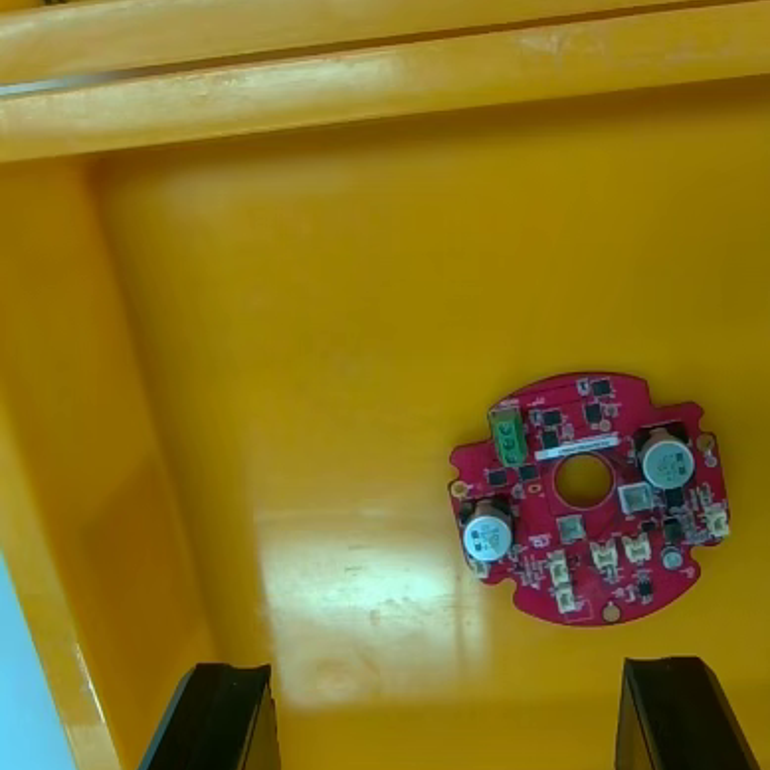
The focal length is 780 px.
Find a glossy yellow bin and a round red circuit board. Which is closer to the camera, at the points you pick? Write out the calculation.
Glossy yellow bin: at (450, 66), depth: about 17.1 cm
Round red circuit board: at (588, 495), depth: about 26.8 cm
Compare the depths: 17.1 < 26.8
Closer: glossy yellow bin
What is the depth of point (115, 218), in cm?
25.0
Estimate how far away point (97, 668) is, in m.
0.240
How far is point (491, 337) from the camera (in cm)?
25.6
